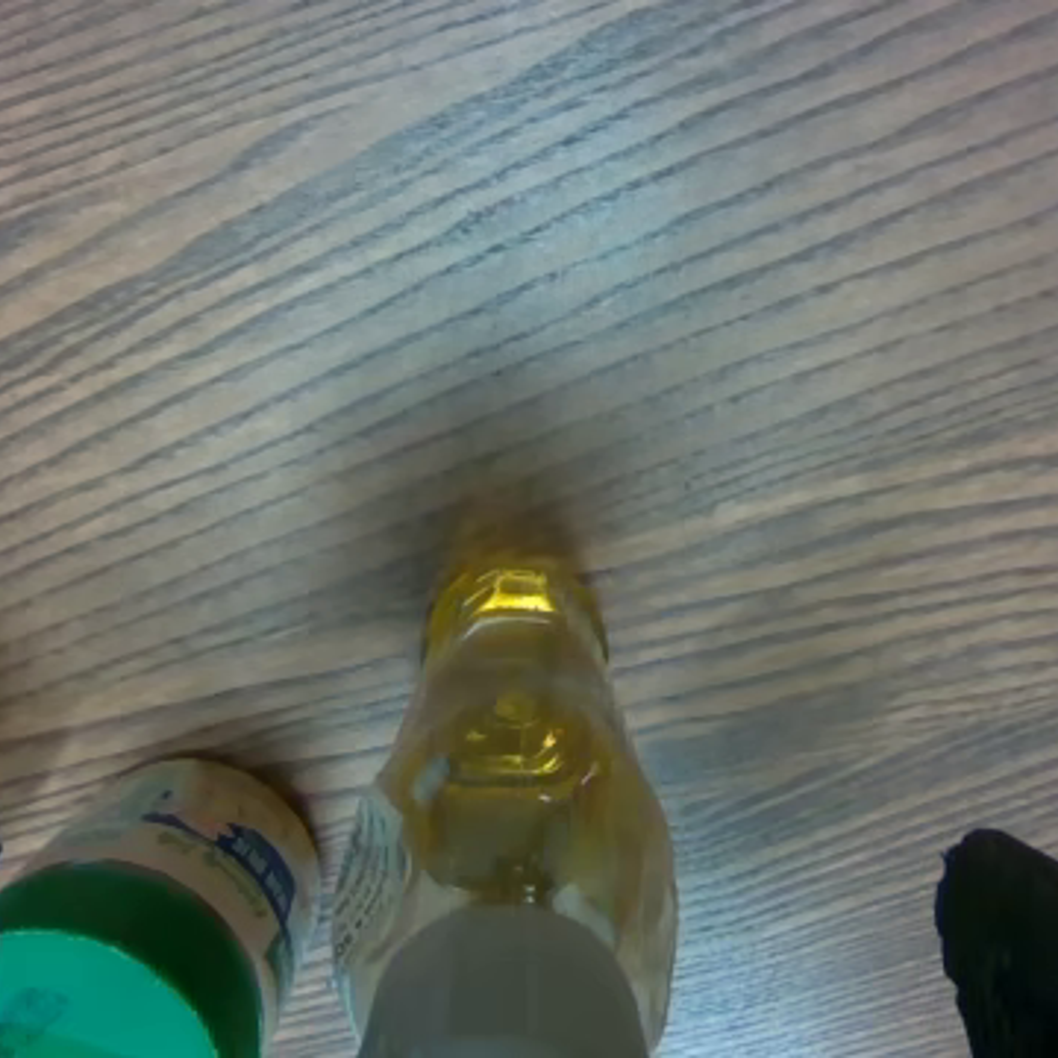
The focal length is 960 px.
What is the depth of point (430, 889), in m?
0.104
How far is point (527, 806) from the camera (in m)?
0.114
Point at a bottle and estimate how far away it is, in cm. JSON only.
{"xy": [506, 906], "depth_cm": 9.9}
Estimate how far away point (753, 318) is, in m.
0.230
